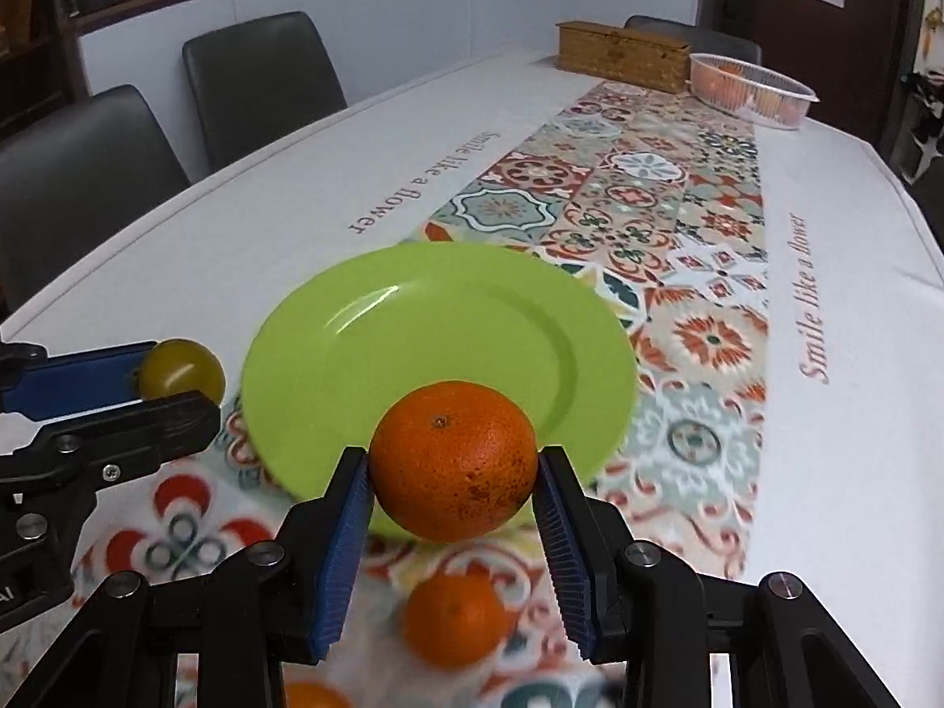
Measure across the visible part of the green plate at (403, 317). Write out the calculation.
True size ≈ 22.0 cm
Opposite edges: (242, 378), (633, 353)
Size in the image = √((633 - 242)² + (378 - 353)²) = 392 px
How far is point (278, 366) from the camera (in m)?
0.273
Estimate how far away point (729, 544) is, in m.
0.199
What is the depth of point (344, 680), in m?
0.161
